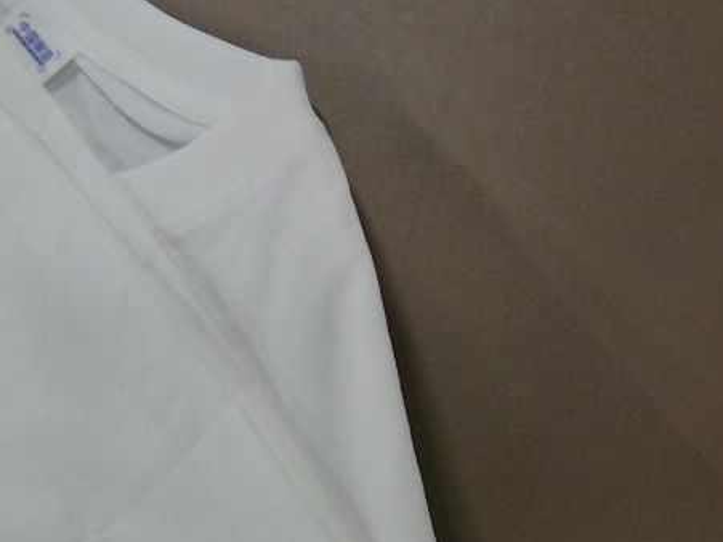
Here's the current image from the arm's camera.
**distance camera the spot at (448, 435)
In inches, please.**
approx. 8.3in

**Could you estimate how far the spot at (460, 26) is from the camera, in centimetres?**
approx. 23.0cm

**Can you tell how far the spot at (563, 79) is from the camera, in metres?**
approx. 0.220m

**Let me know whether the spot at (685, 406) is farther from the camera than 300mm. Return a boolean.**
false

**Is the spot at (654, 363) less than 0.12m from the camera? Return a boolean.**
false

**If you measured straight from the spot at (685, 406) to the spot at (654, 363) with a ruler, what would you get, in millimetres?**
approx. 14mm

